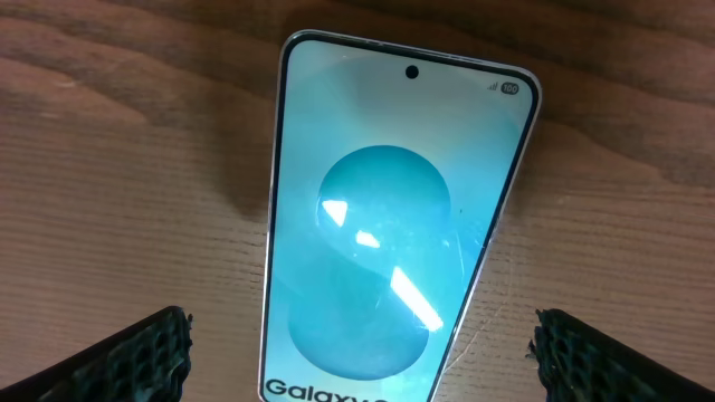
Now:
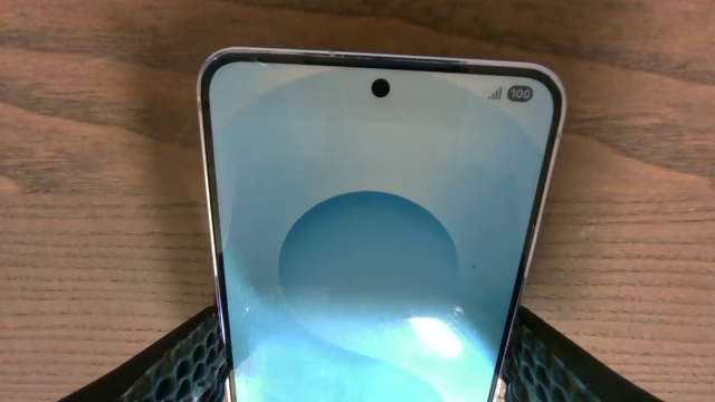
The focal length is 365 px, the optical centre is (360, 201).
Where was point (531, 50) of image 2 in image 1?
[540, 59]
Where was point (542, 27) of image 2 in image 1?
[550, 43]
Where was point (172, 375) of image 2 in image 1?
on the gripper
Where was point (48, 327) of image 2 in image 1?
[148, 230]
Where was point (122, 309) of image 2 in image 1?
[206, 222]
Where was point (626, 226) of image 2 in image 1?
[594, 198]
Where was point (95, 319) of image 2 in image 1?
[184, 228]
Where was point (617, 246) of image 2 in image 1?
[585, 213]
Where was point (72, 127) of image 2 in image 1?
[193, 79]
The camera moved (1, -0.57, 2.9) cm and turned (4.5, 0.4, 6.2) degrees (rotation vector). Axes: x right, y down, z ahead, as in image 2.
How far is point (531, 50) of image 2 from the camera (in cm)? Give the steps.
In image 1: (540, 59)
Lens distortion: small
Corrected for the turn = (540, 59) rotated by (-4.5, -0.4, -6.2) degrees = (517, 74)
Shift in y = 74 − 50 = 24 px
Pixels from centre = 74 − 201 = -127 px
Depth = (focal length × move down − pixels from centre × move ahead) / shift = (365 × (-0.57) − (-127) × 2.9) / 24 = (-208.05 − (-368.3)) / 24 = 160.25 / 24 = 6.7 cm
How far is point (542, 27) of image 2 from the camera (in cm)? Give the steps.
In image 1: (550, 43)
Lens distortion: small
Corrected for the turn = (550, 43) rotated by (-4.5, -0.4, -6.2) degrees = (525, 58)
Shift in y = 58 − 27 = 31 px
Pixels from centre = 58 − 201 = -143 px
Depth = (focal length × move down − pixels from centre × move ahead) / shift = (365 × (-0.57) − (-143) × 2.9) / 31 = (-208.05 − (-414.7)) / 31 = 206.65 / 31 = 6.7 cm
